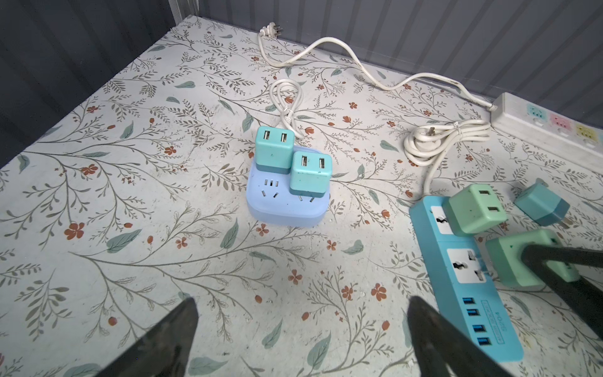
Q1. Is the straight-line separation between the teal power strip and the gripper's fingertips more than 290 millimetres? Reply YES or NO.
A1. NO

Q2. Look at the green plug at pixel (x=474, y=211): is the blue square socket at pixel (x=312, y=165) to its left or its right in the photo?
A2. Left

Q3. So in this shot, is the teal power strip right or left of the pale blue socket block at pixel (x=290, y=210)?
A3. Right

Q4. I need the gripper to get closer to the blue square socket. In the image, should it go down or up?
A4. Up

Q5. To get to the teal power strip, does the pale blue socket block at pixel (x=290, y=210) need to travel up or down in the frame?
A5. Down

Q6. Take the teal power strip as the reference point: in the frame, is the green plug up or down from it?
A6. Up

